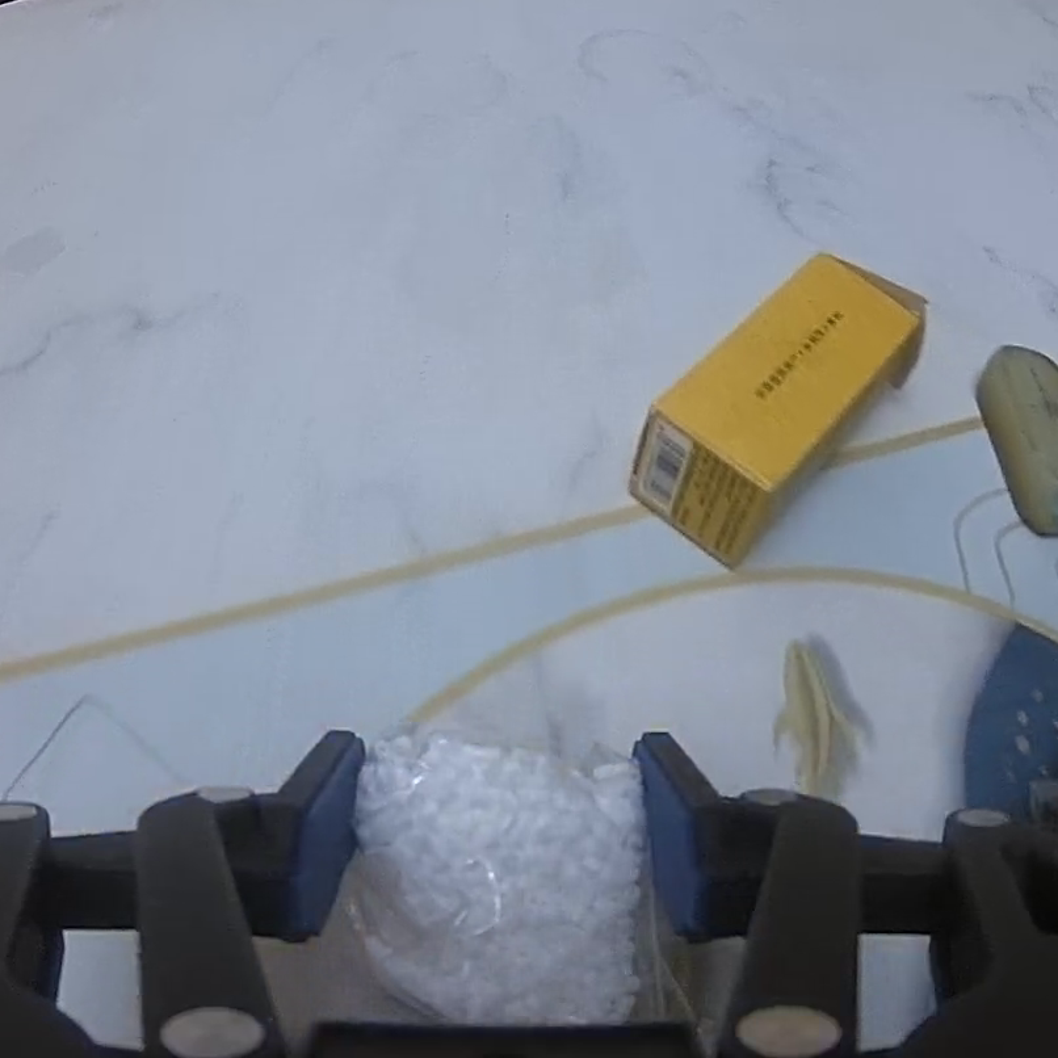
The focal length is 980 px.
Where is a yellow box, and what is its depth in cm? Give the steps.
Position in the image: (755, 415)
Edge pixels: (718, 345), (829, 443)
Size in the image = √((829 − 718)² + (443 − 345)²) = 148 px
Physical size ≈ 3.1 cm
Distance from the camera = focal length × physical size / size in the image = 980 × 3.1 / 148 = 20.5 cm
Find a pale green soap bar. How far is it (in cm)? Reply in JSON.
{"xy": [1038, 432], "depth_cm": 21.3}
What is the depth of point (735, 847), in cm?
10.4
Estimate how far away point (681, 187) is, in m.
0.273
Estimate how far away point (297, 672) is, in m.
0.189
